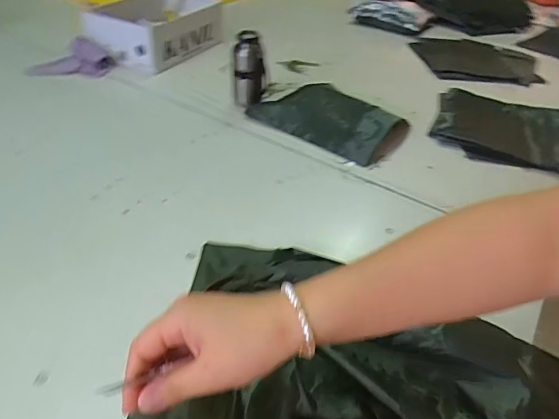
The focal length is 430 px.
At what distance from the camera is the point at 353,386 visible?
486 millimetres

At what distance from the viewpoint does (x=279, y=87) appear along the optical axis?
1120mm

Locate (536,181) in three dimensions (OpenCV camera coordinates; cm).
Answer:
(51.3, -5.5, 85.5)

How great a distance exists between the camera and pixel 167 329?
275 mm

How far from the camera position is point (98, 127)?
34.80 inches

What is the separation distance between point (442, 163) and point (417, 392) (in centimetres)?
52.0

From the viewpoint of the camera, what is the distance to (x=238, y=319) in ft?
0.90

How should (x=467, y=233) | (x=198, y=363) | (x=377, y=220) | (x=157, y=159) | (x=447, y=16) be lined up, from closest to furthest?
(x=198, y=363) < (x=467, y=233) < (x=377, y=220) < (x=157, y=159) < (x=447, y=16)

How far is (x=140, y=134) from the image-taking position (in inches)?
34.50

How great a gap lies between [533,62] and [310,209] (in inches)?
47.31

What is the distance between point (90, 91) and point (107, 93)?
4.0cm

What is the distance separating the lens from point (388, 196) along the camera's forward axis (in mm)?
772

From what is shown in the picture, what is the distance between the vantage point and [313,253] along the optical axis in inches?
25.06

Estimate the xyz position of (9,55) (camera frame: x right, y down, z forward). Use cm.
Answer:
(-75.3, -43.1, 119.7)

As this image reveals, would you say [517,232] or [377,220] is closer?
[517,232]

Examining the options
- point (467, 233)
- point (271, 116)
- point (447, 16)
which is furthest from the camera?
point (447, 16)

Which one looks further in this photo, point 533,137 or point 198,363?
point 533,137

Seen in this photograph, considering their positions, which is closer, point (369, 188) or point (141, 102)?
point (369, 188)

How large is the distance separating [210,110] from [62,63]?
1.708 ft

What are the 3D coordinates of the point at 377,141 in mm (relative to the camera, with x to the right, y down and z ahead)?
(194, -134, 848)

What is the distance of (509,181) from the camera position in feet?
2.76

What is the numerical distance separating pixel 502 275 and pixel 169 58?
1.04 m

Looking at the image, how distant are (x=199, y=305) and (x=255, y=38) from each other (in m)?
0.78
